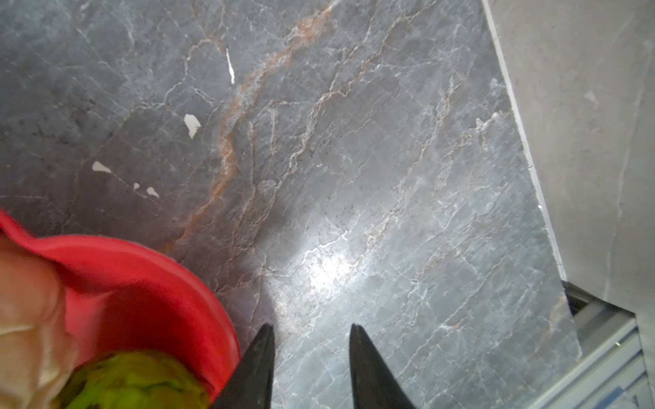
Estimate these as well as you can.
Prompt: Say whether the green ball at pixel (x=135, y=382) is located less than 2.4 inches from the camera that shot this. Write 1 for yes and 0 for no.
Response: 0

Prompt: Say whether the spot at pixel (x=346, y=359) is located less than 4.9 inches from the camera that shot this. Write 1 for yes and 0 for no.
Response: 0

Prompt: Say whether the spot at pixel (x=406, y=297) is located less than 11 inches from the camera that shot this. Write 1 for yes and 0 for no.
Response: 1

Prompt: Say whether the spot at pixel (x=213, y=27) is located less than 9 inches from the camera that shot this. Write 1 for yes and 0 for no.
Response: 1

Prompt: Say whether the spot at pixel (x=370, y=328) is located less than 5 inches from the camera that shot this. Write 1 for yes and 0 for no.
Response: 0

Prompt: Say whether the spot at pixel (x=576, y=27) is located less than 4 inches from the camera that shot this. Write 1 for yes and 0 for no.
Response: 0

